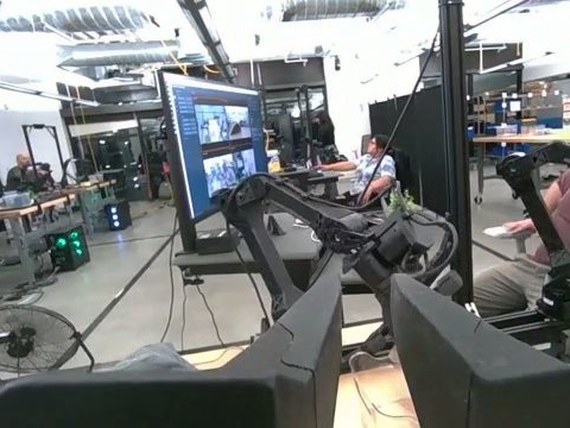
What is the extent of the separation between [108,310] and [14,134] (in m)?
3.41

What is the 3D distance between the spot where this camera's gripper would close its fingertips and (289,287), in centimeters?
67.9

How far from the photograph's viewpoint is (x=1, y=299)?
3.91 metres

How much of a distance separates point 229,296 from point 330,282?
3.37 m

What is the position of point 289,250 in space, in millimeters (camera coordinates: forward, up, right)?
(1145, -107, 16)

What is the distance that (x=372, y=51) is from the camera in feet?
17.16

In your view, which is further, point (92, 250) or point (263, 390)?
point (92, 250)

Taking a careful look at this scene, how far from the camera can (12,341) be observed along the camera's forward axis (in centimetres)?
231.4

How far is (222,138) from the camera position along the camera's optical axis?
4.343ft

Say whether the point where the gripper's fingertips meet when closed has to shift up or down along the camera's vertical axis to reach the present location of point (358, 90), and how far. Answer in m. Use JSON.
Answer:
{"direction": "up", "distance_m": 1.766}

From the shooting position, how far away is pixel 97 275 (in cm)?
437.0

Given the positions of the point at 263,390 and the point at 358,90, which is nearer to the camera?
the point at 263,390

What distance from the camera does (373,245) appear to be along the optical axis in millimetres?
590

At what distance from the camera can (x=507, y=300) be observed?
1.39 m

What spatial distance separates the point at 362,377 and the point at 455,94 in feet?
1.88

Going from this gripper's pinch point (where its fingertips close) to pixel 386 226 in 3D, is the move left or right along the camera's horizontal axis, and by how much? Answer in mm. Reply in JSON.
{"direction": "right", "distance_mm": 137}

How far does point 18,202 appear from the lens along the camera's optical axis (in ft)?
14.08

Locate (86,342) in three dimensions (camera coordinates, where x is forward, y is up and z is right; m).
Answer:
(2.913, -0.933, -1.426)

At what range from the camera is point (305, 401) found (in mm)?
54

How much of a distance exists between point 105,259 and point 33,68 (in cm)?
268.2

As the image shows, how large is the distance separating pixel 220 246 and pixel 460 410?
1173 millimetres

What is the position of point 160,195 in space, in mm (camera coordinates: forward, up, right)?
(6229, 285, -1910)

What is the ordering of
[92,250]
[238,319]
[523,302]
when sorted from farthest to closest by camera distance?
[92,250]
[238,319]
[523,302]

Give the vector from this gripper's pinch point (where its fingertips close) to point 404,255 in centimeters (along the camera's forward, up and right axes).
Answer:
(46.1, -4.2, 16.1)

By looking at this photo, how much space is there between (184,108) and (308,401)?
1137 mm

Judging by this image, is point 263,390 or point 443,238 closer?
point 263,390

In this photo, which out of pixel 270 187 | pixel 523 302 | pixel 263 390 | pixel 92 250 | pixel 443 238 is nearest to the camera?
pixel 263 390
